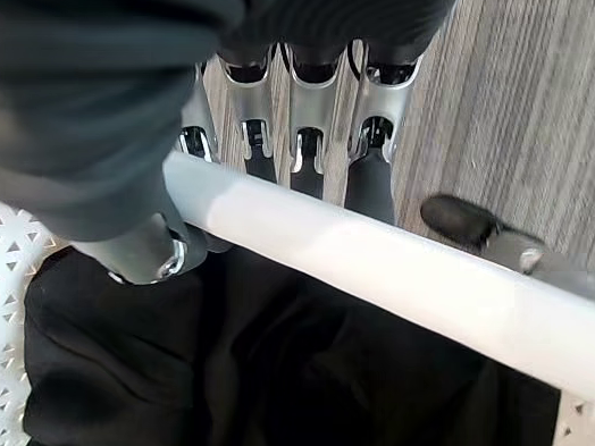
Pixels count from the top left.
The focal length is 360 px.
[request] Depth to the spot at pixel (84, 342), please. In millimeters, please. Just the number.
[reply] 141
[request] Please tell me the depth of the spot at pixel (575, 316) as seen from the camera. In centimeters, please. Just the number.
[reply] 7.5
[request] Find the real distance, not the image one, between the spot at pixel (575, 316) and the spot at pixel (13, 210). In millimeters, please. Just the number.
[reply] 190
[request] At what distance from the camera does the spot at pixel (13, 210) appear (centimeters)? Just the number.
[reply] 14.5
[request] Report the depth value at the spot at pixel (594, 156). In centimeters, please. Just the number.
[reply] 56.4
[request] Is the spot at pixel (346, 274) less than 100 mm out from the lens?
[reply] Yes
